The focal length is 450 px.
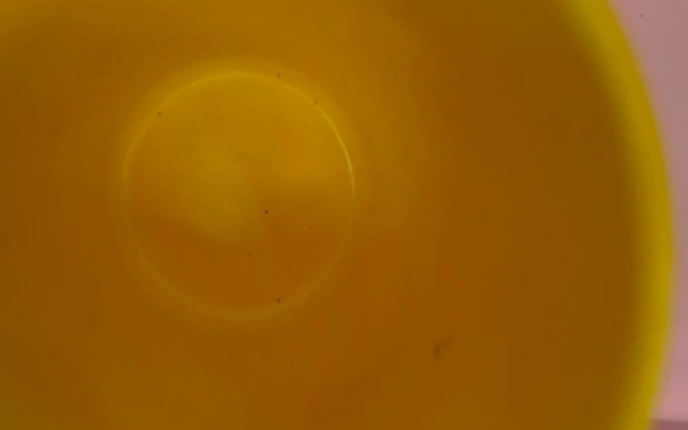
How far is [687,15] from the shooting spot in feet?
0.48

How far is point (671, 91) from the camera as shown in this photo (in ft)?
0.49

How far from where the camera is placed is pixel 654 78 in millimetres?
148

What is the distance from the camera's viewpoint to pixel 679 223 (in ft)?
0.51

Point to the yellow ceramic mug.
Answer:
(186,215)

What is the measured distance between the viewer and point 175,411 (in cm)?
9.3
